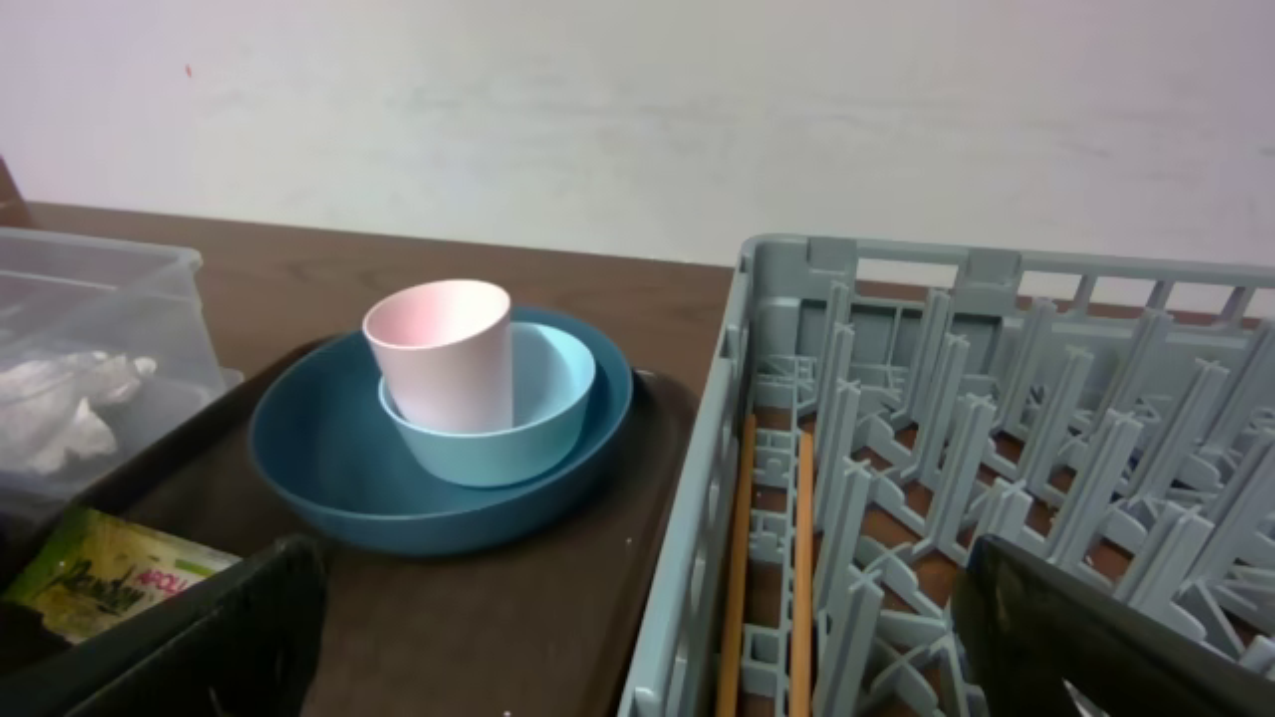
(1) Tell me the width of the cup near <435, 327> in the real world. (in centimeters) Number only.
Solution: 6.6
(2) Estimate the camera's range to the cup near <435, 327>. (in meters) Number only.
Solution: 0.356
